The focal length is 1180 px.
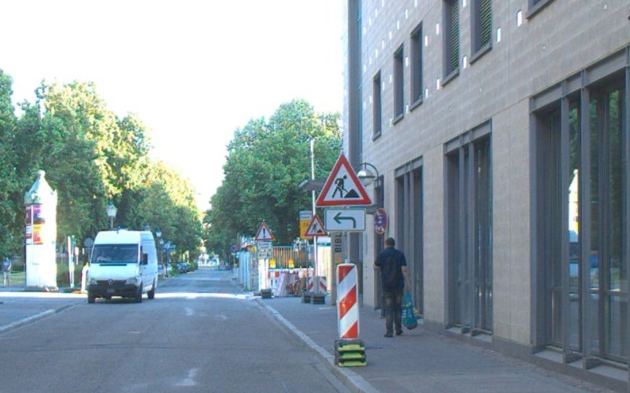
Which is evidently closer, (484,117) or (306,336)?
(484,117)

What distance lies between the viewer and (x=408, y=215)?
1046 inches

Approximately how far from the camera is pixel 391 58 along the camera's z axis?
28893mm

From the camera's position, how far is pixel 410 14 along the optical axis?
26.2m

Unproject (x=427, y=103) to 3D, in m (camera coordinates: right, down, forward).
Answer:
(2.25, -1.78, 24.07)

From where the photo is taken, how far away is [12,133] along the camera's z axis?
244 ft

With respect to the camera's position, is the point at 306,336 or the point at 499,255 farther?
the point at 306,336

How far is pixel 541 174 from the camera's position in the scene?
52.9 ft

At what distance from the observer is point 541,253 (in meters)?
16.1

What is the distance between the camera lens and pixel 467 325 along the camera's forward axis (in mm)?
20485

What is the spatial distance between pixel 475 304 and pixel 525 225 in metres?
3.52

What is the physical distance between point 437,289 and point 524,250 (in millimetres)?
6439

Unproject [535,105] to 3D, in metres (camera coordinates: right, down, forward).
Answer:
(2.95, -1.16, 16.19)

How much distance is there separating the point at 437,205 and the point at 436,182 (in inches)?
17.7

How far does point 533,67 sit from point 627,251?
336 centimetres

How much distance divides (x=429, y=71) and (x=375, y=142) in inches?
310

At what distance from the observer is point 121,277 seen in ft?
133

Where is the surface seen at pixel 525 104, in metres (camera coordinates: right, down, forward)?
(2.87, -1.19, 16.55)

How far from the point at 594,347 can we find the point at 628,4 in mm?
3752

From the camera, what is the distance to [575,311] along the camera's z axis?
16.0 meters
